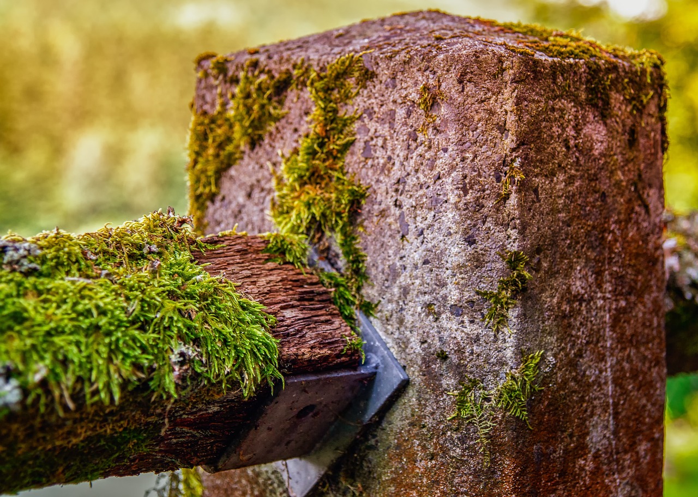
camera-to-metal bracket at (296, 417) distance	32.5 centimeters
